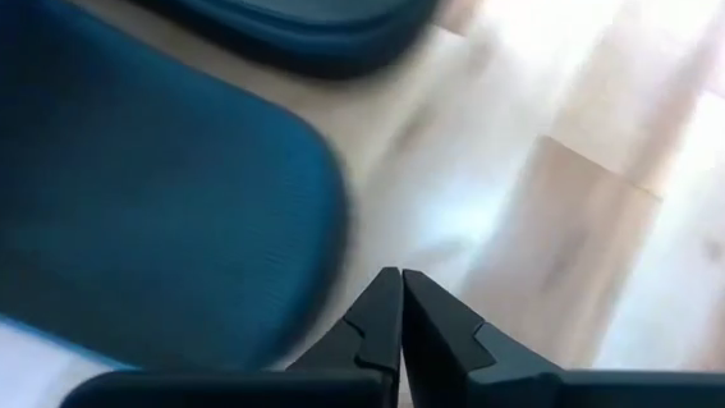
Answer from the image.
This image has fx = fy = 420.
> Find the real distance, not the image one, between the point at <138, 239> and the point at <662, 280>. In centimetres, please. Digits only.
15.9
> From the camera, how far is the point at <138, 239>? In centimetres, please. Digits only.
12.2
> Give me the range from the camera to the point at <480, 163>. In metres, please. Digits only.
0.133
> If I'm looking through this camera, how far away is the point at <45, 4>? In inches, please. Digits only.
5.4
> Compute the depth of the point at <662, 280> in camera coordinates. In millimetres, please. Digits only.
124
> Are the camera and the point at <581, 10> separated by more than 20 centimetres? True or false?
false
